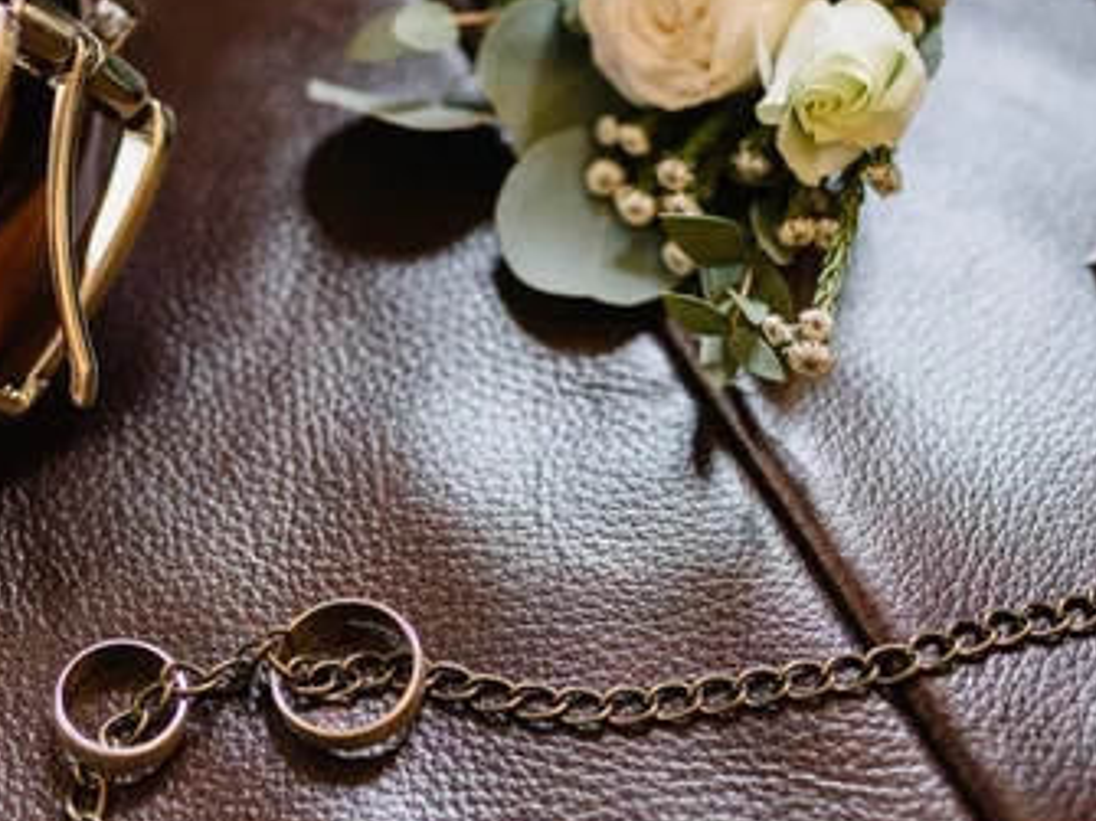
Query: How long is the pair of gold rings seen at (282,695), measured along its longest visible side?
Result: 5 centimetres.
Query: The gold wedding ring seen at (332,629): how wide?
Result: 2 centimetres.
Query: Please tell me the depth of the pair of gold rings seen at (282,695) as seen from the camera.
Result: 36 centimetres.
